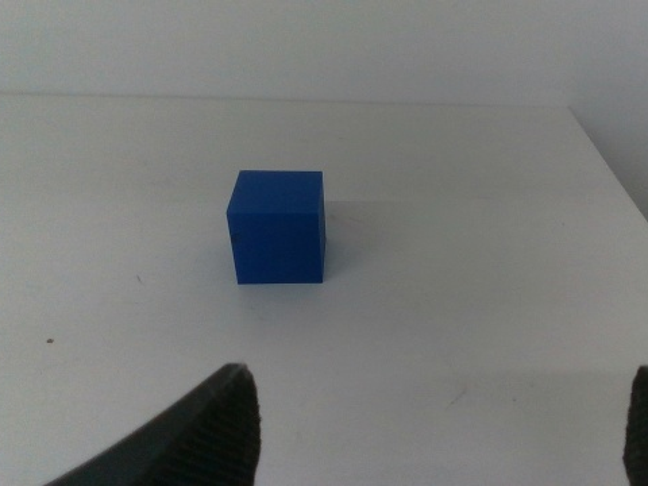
Need the left-right offset of the blue cube wrt the fingertips. (in centimetres)
About 8.7 cm to the left, I think.
